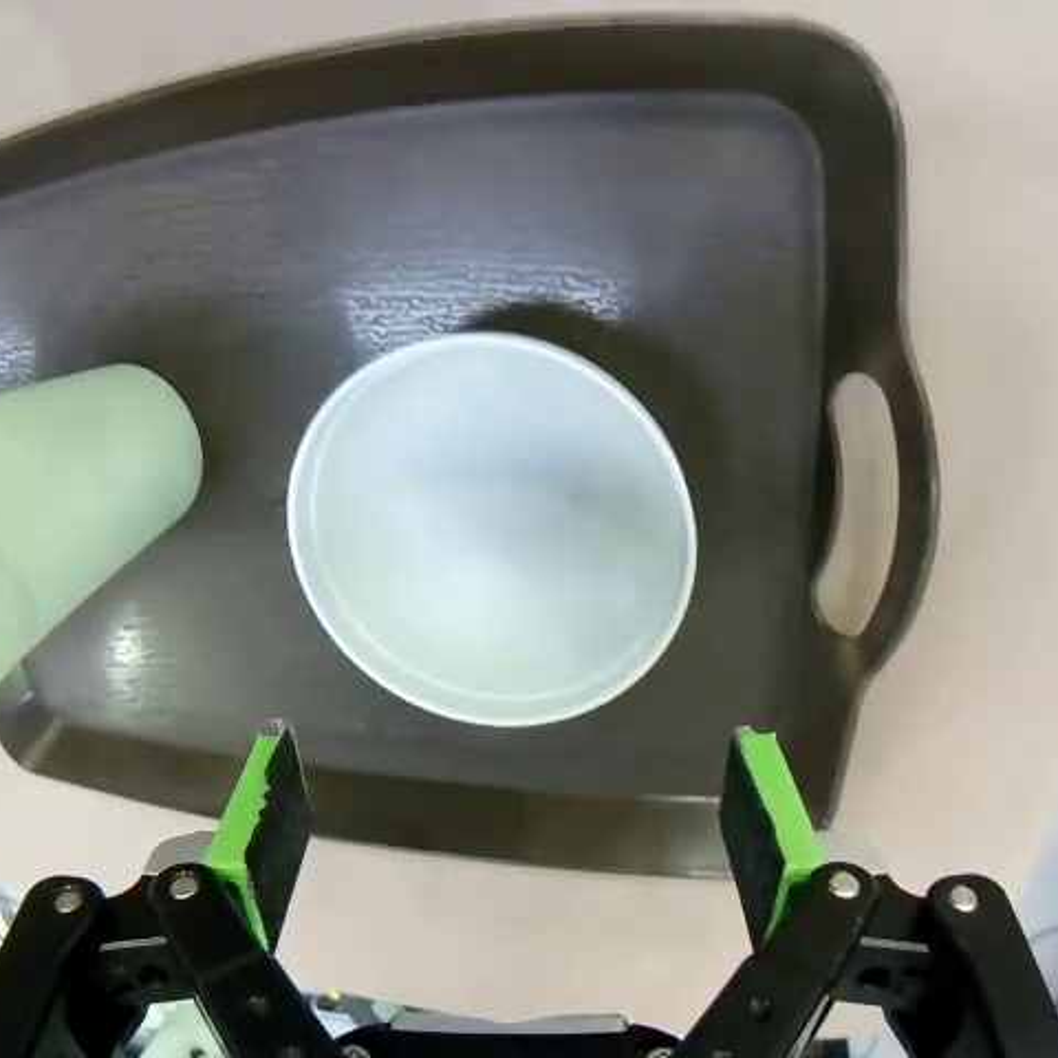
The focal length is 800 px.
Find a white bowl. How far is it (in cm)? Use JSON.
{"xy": [492, 525], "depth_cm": 26.4}
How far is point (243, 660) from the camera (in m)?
0.316
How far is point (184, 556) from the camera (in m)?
0.302
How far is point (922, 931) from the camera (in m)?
0.090
